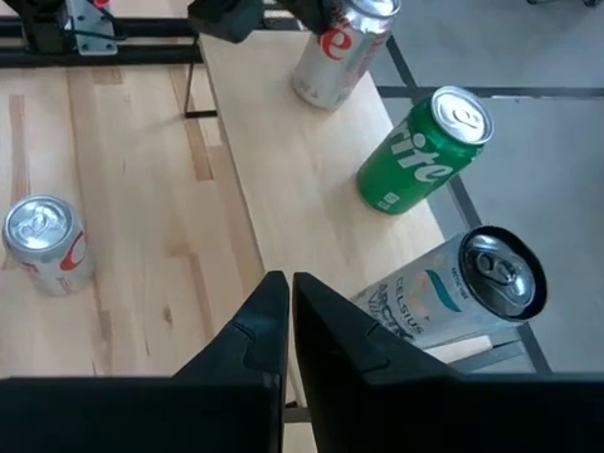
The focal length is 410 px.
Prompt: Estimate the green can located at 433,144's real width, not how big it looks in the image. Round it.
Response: approx. 6 cm

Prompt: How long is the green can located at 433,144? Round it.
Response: approx. 13 cm

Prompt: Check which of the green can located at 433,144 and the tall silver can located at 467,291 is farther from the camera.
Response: the green can

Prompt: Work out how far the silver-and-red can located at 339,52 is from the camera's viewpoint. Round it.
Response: approx. 37 cm

